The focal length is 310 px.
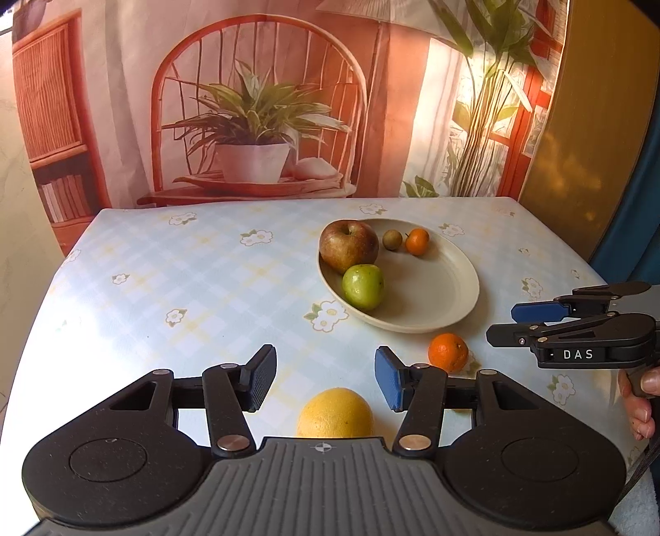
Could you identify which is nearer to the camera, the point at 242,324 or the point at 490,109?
the point at 242,324

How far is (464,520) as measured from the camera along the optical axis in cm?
3.7

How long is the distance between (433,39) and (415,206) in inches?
13.65

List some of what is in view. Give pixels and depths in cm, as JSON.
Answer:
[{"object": "large yellow citrus", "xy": [335, 413], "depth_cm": 18.9}, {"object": "small brownish fruit", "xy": [392, 239], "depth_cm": 39.7}, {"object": "loose orange", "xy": [449, 351], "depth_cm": 26.0}, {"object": "table", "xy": [186, 280], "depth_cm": 34.2}, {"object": "red apple", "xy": [349, 244], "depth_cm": 32.3}, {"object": "green apple", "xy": [363, 287], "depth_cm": 30.0}]

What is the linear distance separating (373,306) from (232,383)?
8.78 inches

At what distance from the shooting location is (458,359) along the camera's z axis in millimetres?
258

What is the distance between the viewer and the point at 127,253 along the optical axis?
374 millimetres

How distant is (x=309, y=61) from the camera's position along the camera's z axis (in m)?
0.440

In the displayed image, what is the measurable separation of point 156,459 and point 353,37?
0.596 meters

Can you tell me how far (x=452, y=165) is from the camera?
64.6 centimetres

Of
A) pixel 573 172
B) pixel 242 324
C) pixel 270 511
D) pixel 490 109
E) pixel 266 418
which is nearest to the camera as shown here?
pixel 270 511

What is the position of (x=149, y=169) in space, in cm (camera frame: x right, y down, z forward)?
(-34.6, -21.8, 51.9)

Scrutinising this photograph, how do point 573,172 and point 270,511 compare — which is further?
point 573,172

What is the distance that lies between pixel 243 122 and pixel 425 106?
36.3cm

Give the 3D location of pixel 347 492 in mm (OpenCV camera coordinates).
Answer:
(4, 39, 46)

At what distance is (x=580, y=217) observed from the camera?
648mm

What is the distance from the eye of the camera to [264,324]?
1.006ft

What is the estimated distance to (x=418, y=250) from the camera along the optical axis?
15.30 inches
